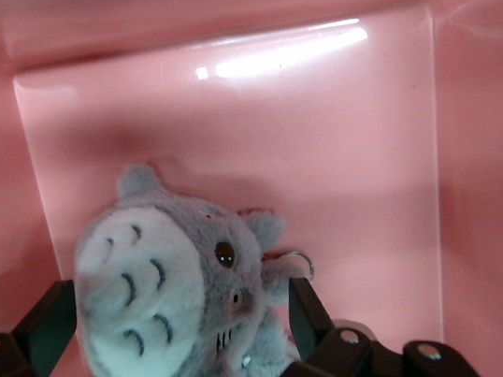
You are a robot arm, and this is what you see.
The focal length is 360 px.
Q: How big is the gap between the gripper tips and the grey plush toy @ x=177, y=287?
A: 3.0 centimetres
